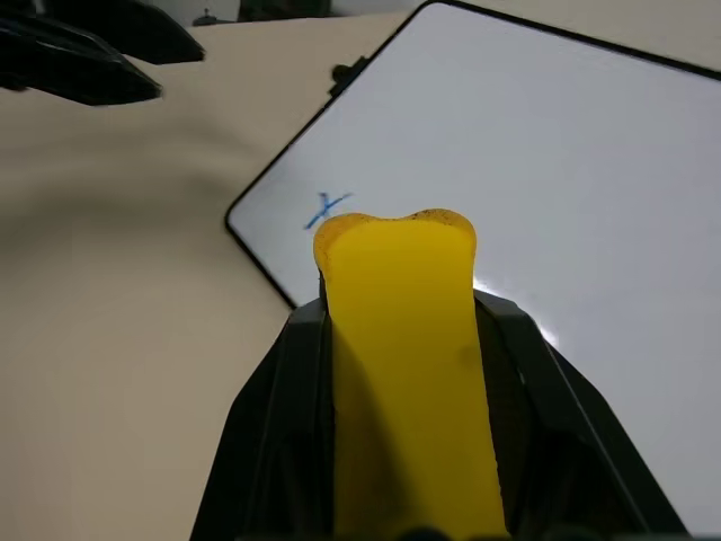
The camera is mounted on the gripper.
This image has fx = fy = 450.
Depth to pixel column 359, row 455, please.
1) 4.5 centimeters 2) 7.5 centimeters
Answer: 2
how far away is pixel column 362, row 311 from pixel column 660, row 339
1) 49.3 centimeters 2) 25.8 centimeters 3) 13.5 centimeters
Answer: 3
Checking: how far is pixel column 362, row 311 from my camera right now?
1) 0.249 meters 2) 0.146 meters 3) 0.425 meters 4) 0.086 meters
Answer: 4
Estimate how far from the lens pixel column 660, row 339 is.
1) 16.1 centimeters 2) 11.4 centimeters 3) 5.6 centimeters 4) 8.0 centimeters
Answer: 1
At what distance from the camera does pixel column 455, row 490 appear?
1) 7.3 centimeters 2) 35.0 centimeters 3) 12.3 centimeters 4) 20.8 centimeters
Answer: 1
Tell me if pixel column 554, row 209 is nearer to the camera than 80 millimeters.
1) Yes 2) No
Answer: 2
